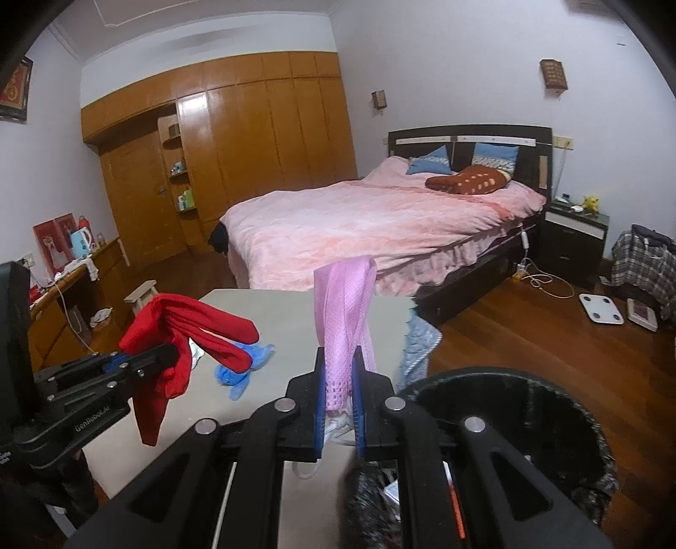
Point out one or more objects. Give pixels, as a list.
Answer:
- pink mask [344, 308]

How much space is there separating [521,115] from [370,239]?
183.1cm

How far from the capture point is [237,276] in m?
1.58

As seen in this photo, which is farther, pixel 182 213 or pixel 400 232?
pixel 182 213

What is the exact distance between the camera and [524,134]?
1349 millimetres

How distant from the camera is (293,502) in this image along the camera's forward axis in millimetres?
211

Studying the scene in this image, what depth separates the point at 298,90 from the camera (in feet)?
8.94

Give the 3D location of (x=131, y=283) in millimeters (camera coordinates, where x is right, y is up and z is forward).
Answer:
(-1912, 43, 1835)

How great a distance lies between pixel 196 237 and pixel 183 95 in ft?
6.29

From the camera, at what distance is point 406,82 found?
2.12 meters

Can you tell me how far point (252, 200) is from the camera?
1.91 metres

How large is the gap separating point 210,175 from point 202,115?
0.81m

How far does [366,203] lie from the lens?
4.527ft

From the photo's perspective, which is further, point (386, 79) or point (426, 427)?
point (386, 79)

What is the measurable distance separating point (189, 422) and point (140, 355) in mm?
268

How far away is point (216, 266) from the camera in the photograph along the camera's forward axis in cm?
253.3

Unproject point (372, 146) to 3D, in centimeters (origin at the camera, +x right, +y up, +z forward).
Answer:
(46.1, 190.1, 311.4)

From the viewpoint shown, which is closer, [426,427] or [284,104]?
[426,427]
